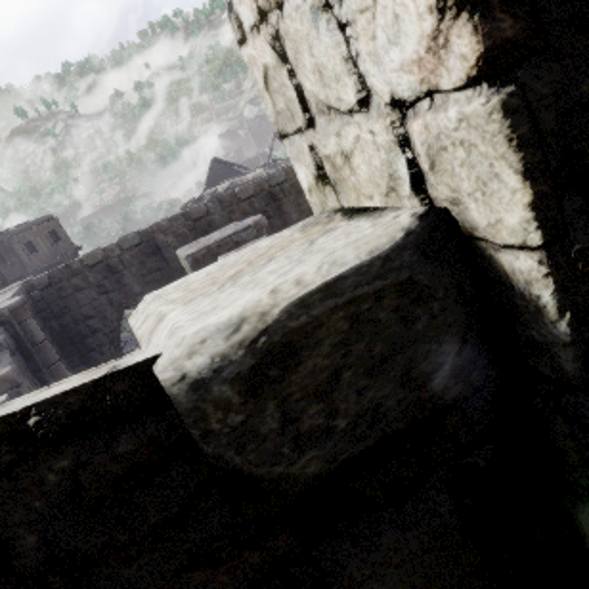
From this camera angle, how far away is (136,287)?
820 inches

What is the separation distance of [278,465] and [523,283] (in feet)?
2.08

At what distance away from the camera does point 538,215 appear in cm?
108

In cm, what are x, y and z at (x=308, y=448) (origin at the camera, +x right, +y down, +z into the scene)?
(4, 32, 132)

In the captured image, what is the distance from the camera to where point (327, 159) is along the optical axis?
1875 millimetres

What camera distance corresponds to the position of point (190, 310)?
56.1 inches

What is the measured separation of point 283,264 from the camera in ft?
4.78

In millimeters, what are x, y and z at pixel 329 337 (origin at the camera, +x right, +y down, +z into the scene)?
(82, 88, 1281)

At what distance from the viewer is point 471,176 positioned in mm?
1187

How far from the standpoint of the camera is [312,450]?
1321 mm

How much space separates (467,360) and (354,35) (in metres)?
0.78

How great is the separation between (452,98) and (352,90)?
420 mm

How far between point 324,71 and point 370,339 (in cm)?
74

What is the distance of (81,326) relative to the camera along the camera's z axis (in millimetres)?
20607

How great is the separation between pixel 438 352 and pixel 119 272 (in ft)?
66.0

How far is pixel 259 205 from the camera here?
21425 mm

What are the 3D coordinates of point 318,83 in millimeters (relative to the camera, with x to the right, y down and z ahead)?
(75, -576, 1653)
